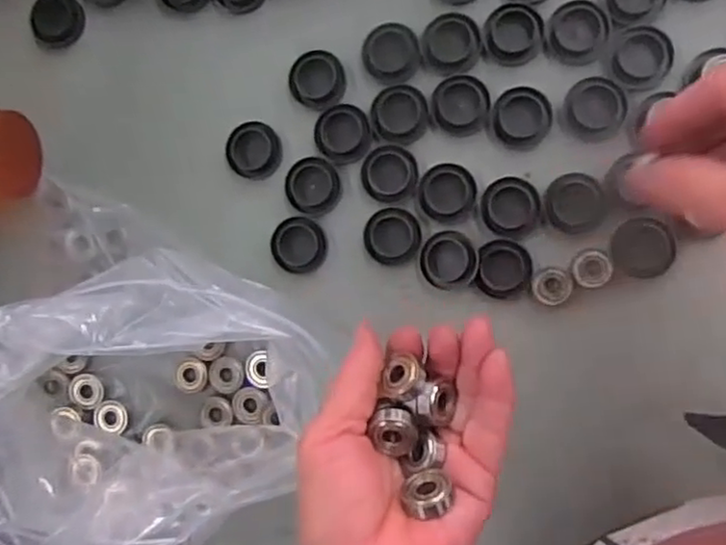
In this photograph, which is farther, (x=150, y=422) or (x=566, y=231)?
(x=150, y=422)

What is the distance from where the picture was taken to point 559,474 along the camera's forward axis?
0.356 metres

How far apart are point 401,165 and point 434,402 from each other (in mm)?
148

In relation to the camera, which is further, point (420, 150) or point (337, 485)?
point (420, 150)

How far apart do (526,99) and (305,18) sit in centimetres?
13.3

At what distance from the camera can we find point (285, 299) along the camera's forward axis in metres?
0.398

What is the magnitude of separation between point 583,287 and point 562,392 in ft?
0.186

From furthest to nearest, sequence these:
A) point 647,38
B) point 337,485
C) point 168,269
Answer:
point 647,38, point 168,269, point 337,485

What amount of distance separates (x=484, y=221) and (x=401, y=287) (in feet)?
0.194

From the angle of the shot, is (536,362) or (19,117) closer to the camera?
(536,362)

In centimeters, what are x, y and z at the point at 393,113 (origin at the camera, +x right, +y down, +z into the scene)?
(1.7, -8.9, 38.4)

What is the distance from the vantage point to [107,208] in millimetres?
401

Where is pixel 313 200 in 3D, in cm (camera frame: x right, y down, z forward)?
(-2.9, -4.1, 39.7)

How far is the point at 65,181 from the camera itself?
0.410 m

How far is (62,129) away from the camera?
0.413 m

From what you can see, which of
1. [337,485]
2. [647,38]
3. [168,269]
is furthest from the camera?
[647,38]

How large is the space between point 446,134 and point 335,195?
0.071 m

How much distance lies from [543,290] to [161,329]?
0.197 m

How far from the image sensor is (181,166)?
1.332ft

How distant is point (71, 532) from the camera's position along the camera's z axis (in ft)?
1.132

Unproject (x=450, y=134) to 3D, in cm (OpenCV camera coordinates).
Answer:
(4.9, -7.7, 38.5)

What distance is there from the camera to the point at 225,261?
0.404m

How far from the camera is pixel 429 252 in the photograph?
0.380 metres
